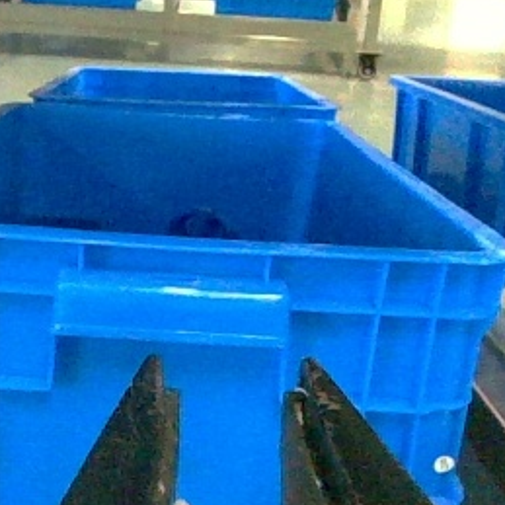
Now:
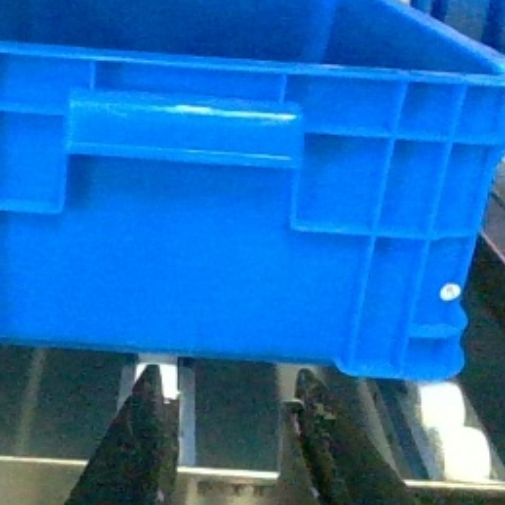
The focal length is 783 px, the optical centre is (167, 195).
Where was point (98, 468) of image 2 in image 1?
on the gripper
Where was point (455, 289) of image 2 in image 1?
[449, 461]
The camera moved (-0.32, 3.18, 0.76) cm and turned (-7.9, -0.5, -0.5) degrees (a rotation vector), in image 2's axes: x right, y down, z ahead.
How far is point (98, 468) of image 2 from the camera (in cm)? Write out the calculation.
Same point in image 1: it moves with the camera, so can't triangulate
Depth by eye ≈ 8.1 cm
